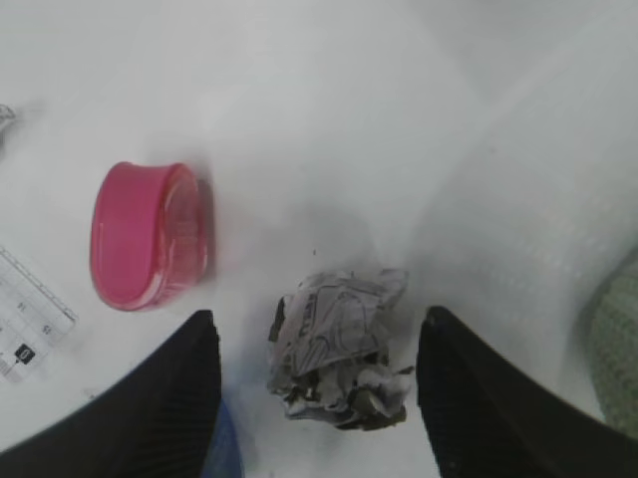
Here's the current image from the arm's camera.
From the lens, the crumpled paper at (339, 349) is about 121 mm away.
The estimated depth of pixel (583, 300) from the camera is 150 mm.
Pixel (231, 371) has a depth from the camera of 158 mm.
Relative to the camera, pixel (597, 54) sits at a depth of 142 mm.
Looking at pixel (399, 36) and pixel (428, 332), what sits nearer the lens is pixel (428, 332).
